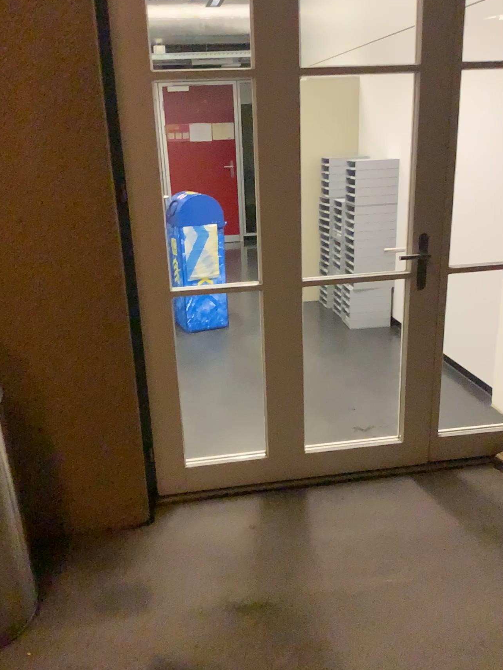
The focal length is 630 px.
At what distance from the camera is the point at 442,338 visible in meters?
3.77

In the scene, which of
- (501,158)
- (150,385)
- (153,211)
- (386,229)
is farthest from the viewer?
(386,229)

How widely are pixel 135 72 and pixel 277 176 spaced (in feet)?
2.02

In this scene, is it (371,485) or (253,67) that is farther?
(371,485)

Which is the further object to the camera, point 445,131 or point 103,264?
point 445,131

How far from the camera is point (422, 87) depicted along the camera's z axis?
238 centimetres

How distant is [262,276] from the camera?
2.49 m

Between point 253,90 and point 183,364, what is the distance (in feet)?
7.16

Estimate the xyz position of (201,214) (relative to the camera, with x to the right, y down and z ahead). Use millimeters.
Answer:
(-396, -946, 4939)

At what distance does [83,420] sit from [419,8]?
1978 millimetres

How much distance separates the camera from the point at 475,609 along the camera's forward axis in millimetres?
2021

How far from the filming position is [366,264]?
15.5 feet

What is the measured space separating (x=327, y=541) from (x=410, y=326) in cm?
95

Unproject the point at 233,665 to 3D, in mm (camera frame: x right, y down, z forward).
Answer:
(-53, 978, 1854)

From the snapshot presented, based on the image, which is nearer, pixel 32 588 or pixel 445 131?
pixel 32 588

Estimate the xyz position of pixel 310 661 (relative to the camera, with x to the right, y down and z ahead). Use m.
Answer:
(0.17, 0.97, 1.85)

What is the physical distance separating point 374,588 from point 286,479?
731mm

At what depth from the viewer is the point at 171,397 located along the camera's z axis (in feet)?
8.74

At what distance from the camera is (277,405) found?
2.68 meters

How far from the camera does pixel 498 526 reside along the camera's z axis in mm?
2409

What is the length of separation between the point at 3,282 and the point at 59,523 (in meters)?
1.01

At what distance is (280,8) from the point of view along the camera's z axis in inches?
86.1

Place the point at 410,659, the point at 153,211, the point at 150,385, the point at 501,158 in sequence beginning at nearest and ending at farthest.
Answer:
the point at 410,659 → the point at 153,211 → the point at 150,385 → the point at 501,158
